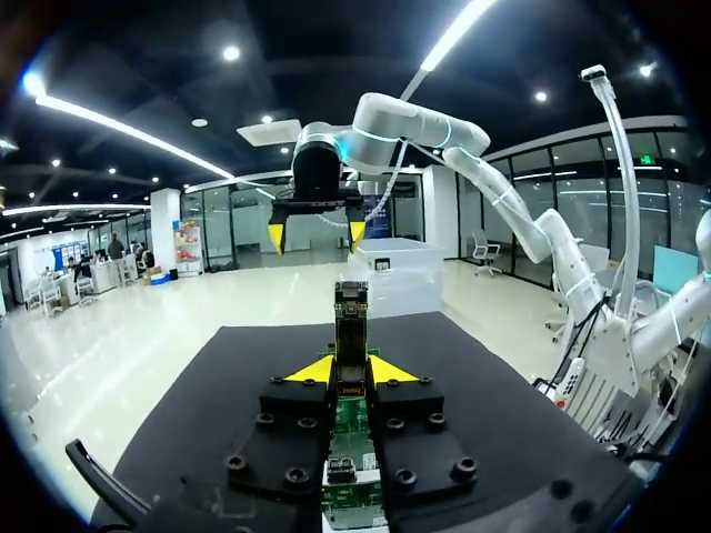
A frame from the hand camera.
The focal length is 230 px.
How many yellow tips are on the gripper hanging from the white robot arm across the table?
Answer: Two
In this image, is pixel [457, 320] over 200 cm away from the camera?
Answer: Yes.
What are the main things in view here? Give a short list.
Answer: Robot arms, grippers with yellow tips, a black table, a green circuit board, office chairs, glass walls, ceiling lights, people
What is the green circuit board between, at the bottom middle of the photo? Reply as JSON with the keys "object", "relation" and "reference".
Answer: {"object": "green circuit board", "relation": "between", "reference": "the two black gripper jaws"}
